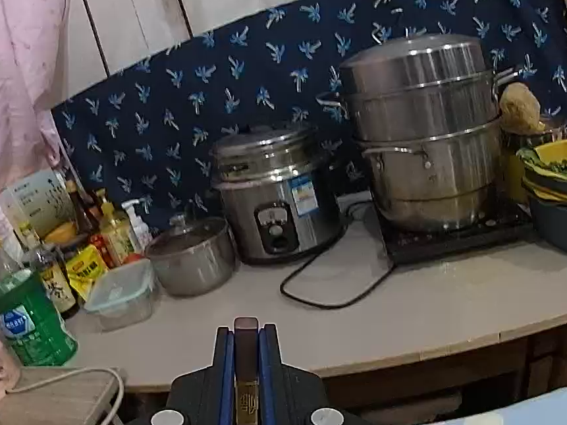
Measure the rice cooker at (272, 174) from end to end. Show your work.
Real size ≈ 26.5 cm
Opposite edges: (263, 128), (289, 260)
Apparent size = sqrt((289 - 263)^2 + (260 - 128)^2) = 135 px
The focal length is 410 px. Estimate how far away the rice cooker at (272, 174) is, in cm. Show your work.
Distance from the camera = focal length * real size / apparent size = 410 * 26.5 / 135 = 80.5 cm
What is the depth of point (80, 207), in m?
1.011
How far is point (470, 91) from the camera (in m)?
0.541
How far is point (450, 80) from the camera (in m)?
0.533
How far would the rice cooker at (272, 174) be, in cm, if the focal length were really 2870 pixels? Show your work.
Distance from the camera = focal length * real size / apparent size = 2870 * 26.5 / 135 = 563.4 cm
